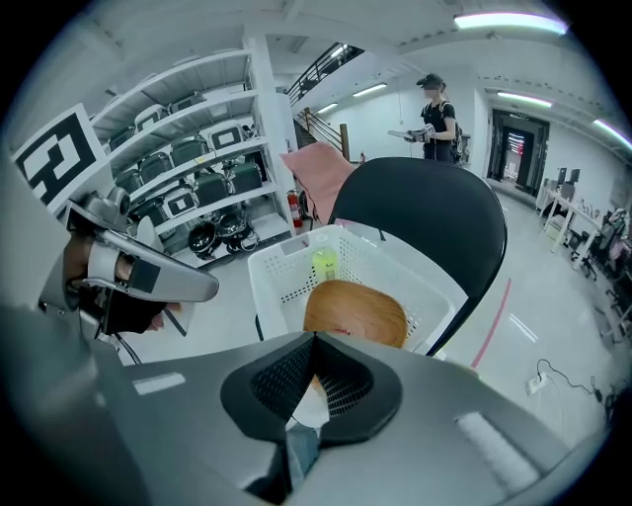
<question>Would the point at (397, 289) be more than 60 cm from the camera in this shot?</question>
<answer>nope</answer>
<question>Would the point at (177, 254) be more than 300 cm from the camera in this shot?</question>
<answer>nope</answer>
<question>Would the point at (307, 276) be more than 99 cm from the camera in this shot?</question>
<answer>nope</answer>
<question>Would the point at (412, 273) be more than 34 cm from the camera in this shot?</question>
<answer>nope</answer>
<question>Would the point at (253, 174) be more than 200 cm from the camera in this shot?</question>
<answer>nope</answer>
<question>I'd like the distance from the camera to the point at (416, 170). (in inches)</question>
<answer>9.9 in</answer>
